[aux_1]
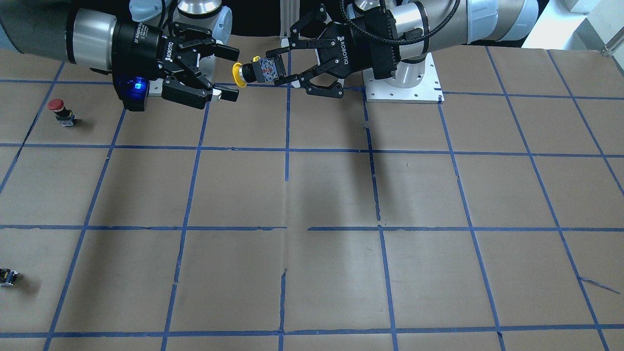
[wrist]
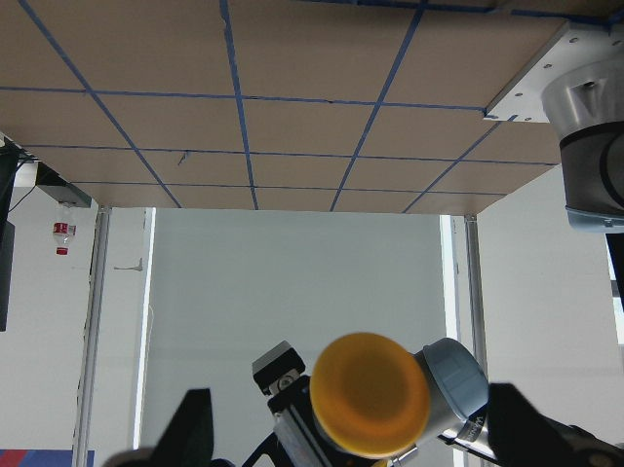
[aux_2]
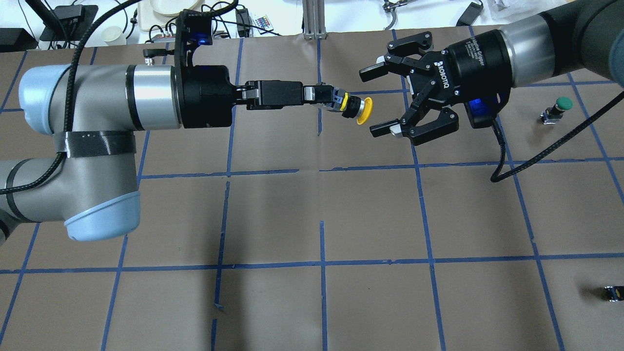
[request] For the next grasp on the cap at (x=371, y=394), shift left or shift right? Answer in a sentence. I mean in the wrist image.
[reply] Compared with the jaws, the cap at (x=371, y=394) is off to the right.
